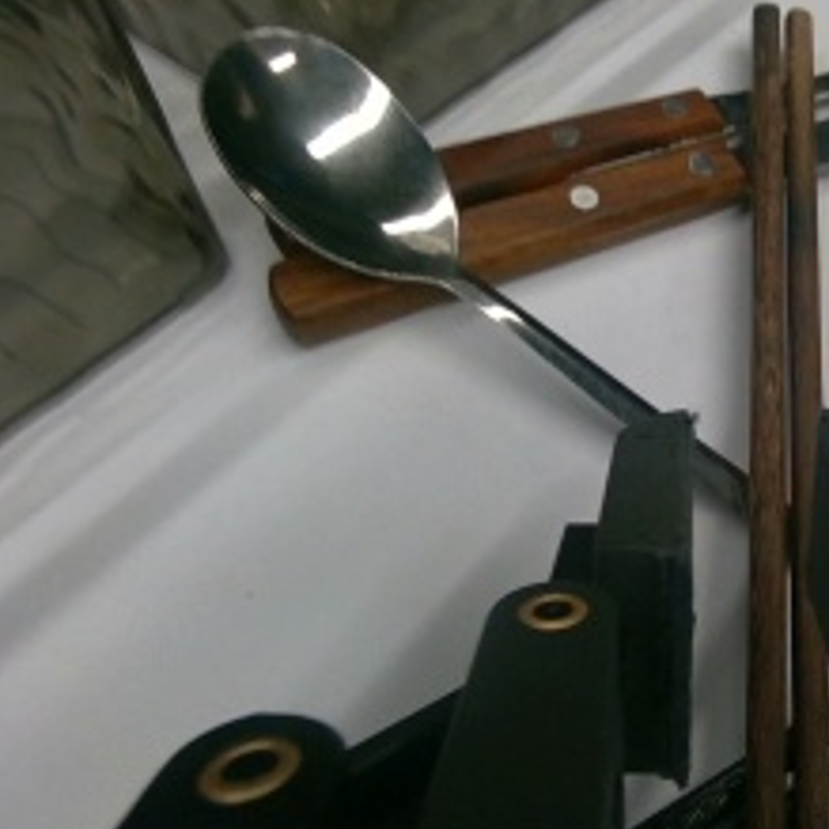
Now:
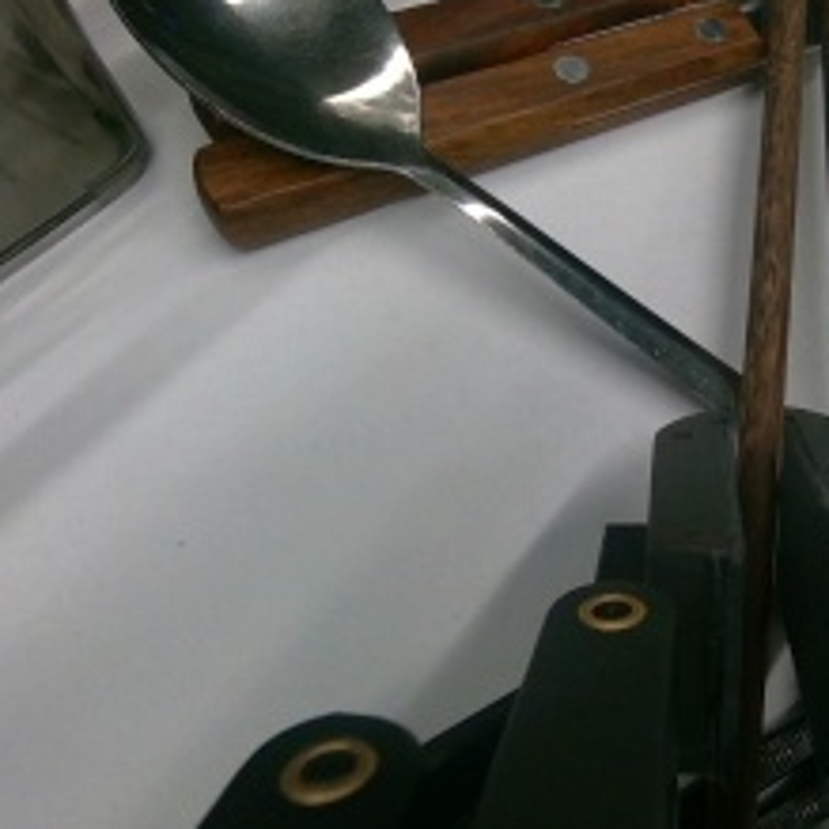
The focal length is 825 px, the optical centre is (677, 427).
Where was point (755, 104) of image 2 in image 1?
[742, 226]
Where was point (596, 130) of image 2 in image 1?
[603, 247]
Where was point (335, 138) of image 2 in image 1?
[386, 255]
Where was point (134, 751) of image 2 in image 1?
hidden
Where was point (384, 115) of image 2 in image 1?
[427, 236]
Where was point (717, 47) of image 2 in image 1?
[707, 179]
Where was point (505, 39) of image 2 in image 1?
[529, 172]
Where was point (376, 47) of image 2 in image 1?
[422, 180]
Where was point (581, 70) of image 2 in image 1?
[592, 197]
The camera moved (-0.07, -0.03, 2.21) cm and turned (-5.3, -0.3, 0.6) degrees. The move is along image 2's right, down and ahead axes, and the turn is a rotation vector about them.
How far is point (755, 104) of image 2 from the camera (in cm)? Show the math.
In image 1: (742, 226)
Lens distortion: small
Corrected for the turn = (742, 226) rotated by (5.3, 0.3, -0.6) degrees = (746, 142)
Disparity in y = 142 - 104 = 38 px
Pixels from centre = 142 - 427 = -285 px
Depth = (focal length * move down - pixels from centre * move ahead) / disparity = (825 * (-0.03) - (-285) * 2.21) / 38 = (-24.75 - (-629.85)) / 38 = 605.1 / 38 = 15.9 cm
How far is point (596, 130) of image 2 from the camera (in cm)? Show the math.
In image 1: (603, 247)
Lens distortion: small
Corrected for the turn = (603, 247) rotated by (5.3, 0.3, -0.6) degrees = (603, 166)
Disparity in y = 166 - 130 = 36 px
Pixels from centre = 166 - 427 = -261 px
Depth = (focal length * move down - pixels from centre * move ahead) / disparity = (825 * (-0.03) - (-261) * 2.21) / 36 = (-24.75 - (-576.81)) / 36 = 552.06 / 36 = 15.3 cm
